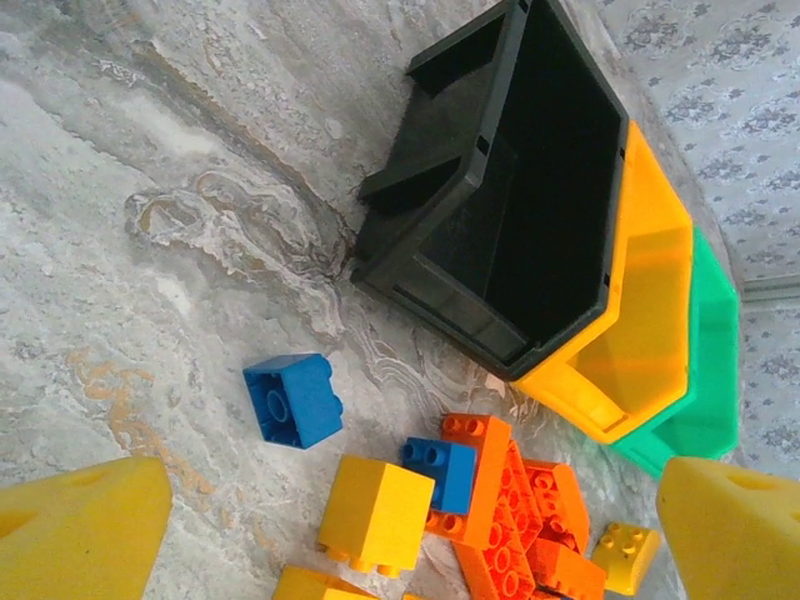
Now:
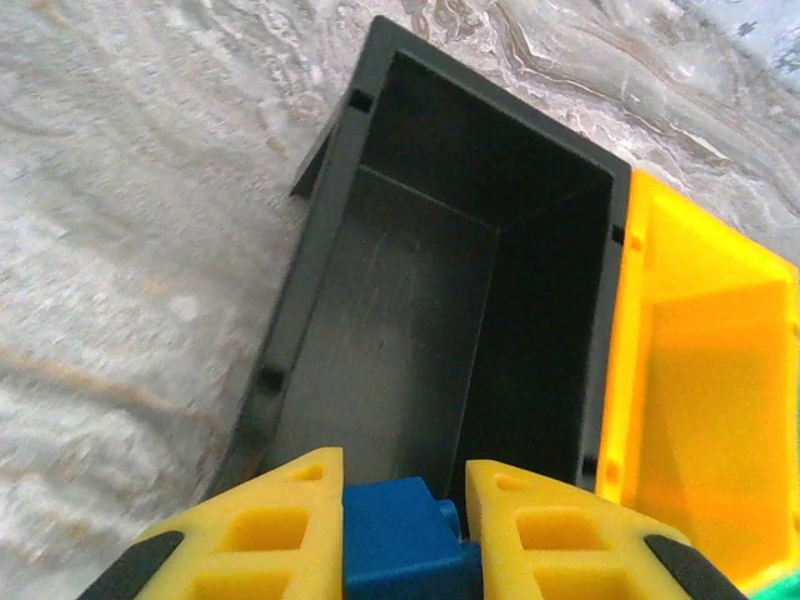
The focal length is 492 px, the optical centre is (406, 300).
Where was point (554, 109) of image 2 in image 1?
hidden
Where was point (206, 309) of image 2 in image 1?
[348, 135]
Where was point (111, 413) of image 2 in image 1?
[284, 185]
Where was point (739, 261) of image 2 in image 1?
[666, 208]
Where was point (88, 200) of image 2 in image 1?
[281, 20]
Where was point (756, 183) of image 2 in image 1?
hidden
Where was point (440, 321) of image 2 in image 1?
[481, 204]
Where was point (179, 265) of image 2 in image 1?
[333, 95]
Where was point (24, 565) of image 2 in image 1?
[225, 275]
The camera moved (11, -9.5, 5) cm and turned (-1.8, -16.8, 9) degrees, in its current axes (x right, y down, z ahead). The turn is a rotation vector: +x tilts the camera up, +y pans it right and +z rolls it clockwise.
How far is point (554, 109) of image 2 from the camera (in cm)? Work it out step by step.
Same point in image 1: hidden, so can't triangulate
Estimated depth ≈ 30.1 cm
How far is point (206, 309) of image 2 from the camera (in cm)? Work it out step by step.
Same point in image 1: (348, 135)
Lens distortion: small
Without the rotation = (348, 135) rotated by (1.8, 16.8, -9) degrees = (466, 117)
Shift in x = 466 - 206 = 260 px
Pixels from centre = 466 - 406 = 60 px
Depth = (focal length * move right - pixels from centre * move ahead) / shift = (492 * 11 - 60 * 5) / 260 = (5412 - 300) / 260 = 5112 / 260 = 19.7 cm
